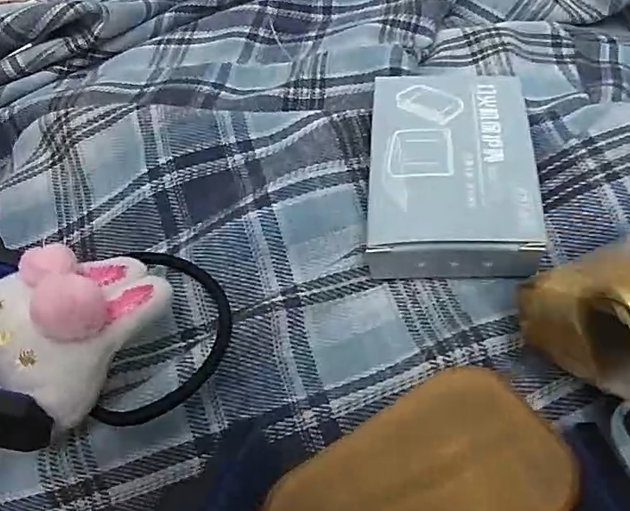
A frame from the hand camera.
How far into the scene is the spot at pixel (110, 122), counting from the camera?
18.5 cm
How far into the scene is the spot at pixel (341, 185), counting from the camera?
16.6 cm
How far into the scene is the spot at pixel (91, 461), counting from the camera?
12.2 cm
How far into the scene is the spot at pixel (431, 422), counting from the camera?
10.5 cm
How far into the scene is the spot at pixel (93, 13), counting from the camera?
24.6 cm
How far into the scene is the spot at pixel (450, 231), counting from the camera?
13.3 cm
